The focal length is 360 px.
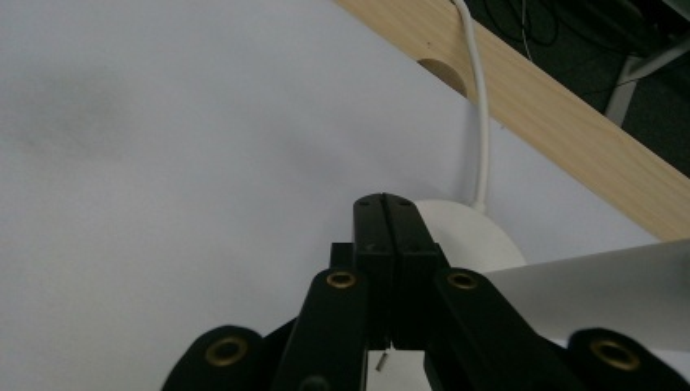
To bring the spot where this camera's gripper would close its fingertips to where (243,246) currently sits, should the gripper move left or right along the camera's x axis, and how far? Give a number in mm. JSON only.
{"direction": "left", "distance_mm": 61}

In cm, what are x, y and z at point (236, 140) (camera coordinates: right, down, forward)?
(-6.0, -3.0, 19.8)

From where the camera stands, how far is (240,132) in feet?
0.654

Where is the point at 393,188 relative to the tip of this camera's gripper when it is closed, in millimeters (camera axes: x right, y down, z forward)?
(20, -11, 100)

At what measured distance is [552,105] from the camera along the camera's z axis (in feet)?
0.890

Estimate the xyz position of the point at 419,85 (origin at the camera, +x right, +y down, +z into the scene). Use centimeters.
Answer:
(5.1, -7.5, 24.0)

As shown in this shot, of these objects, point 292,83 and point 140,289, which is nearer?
point 140,289

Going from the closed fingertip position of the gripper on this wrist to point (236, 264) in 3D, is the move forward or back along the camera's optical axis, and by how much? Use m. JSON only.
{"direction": "forward", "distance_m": 0.065}

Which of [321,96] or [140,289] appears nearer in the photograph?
[140,289]

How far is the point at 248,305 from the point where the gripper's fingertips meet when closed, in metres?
0.095

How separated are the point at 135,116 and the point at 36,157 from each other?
0.048 meters

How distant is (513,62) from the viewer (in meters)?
0.277

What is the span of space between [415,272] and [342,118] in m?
0.157

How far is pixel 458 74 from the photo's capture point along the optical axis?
277 mm

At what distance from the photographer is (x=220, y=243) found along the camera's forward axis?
0.587 ft

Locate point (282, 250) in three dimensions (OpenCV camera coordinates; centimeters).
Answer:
(-3.2, 2.9, 18.5)

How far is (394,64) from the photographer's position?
241 millimetres

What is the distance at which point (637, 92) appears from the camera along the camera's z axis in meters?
1.030

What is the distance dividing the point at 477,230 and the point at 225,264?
0.426 feet

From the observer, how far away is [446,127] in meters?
0.235

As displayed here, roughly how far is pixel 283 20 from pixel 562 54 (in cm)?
109.6

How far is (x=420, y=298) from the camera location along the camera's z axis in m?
0.077

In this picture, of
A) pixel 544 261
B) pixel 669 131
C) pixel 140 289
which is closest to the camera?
pixel 140 289

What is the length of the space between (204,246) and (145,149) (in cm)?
6.1

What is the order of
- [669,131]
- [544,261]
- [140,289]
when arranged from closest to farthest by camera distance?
[140,289] → [544,261] → [669,131]

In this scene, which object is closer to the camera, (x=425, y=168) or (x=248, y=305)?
(x=248, y=305)

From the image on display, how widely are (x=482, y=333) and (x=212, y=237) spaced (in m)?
0.151
